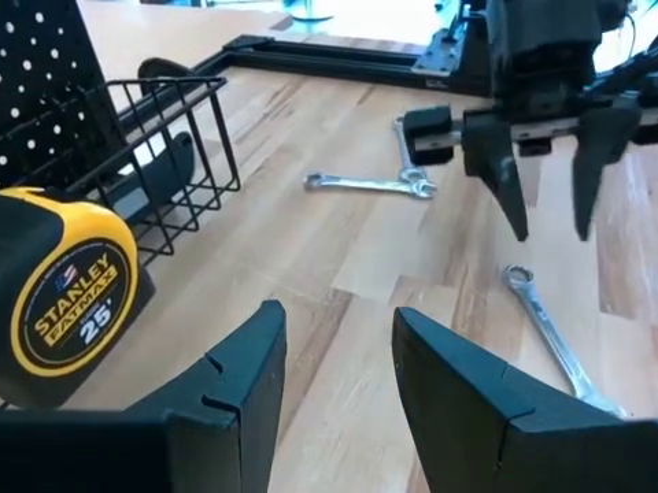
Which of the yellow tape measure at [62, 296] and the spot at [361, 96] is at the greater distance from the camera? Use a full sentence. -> Between the yellow tape measure at [62, 296] and the spot at [361, 96], the object deeper in the scene is the spot at [361, 96].
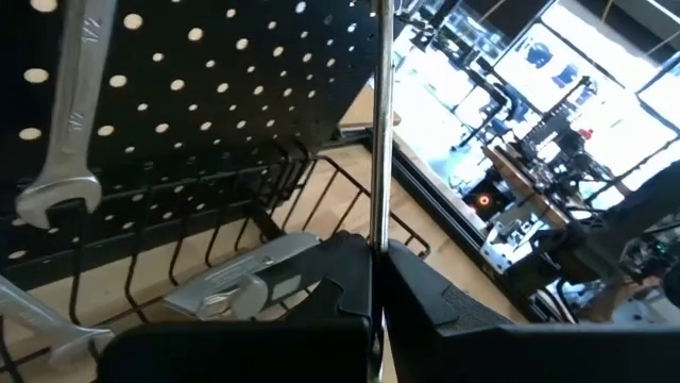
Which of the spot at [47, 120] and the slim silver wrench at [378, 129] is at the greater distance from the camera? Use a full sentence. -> Between the spot at [47, 120] and the slim silver wrench at [378, 129], the object deeper in the scene is the spot at [47, 120].
